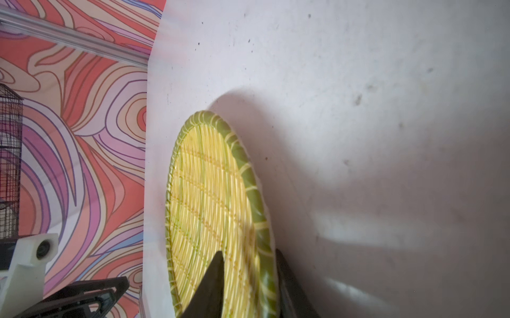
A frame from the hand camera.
To line the gripper up with the yellow plate near (209, 192), it needs to move 3.4 centimetres left.
The fingertips would draw even with the yellow plate near (209, 192) after a forward move of 5.2 centimetres.
